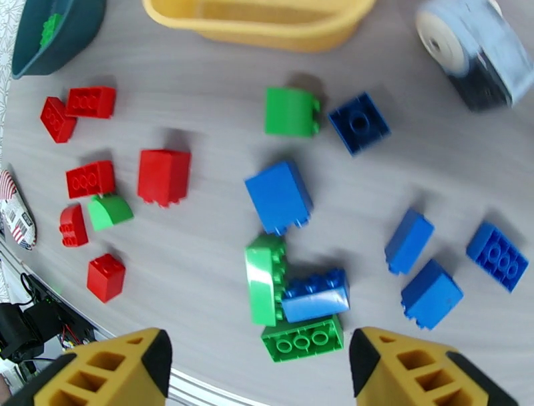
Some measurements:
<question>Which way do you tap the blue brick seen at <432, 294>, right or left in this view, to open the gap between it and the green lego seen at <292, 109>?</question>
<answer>right</answer>
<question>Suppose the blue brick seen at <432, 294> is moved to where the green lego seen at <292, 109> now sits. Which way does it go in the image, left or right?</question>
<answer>left</answer>
